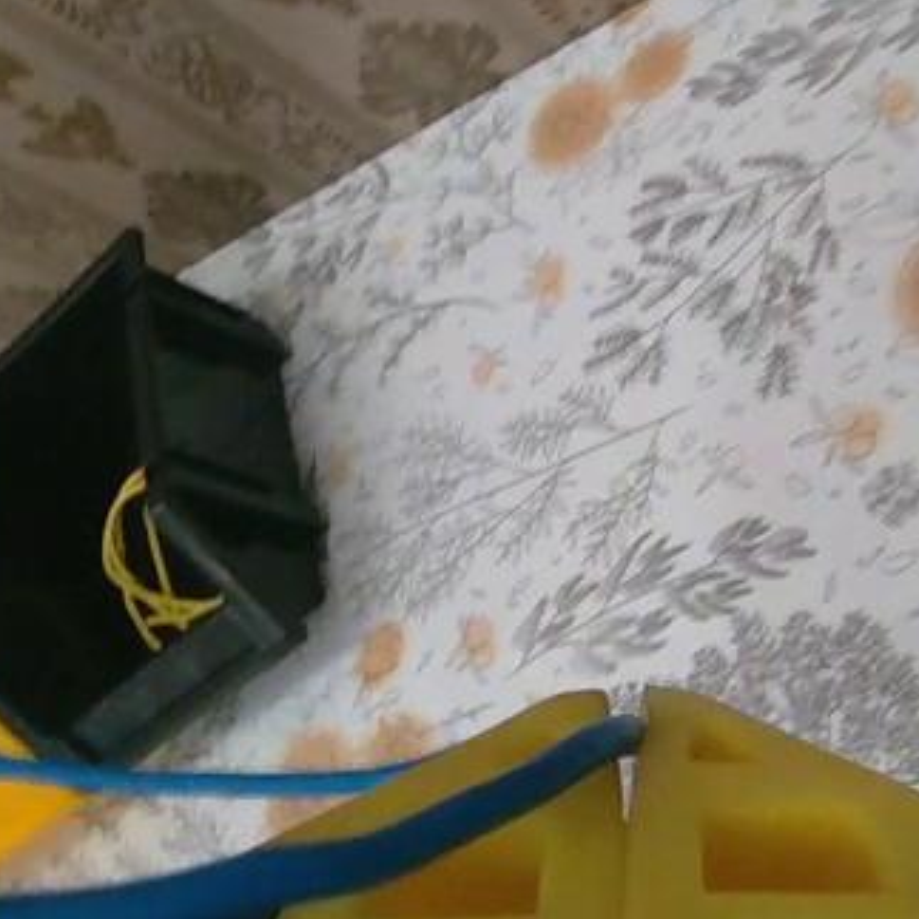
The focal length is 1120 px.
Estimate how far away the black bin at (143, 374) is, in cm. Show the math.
Physical size ~ 18.6 cm
Edges: (136, 759), (147, 264)
Size in the image = sqrt((147 - 136)**2 + (759 - 264)**2) = 495 px
Depth = focal length * physical size / size in the image = 1120 * 18.6 / 495 = 42.1 cm
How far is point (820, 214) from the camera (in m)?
0.35
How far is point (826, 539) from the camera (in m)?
0.31
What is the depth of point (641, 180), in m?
0.41
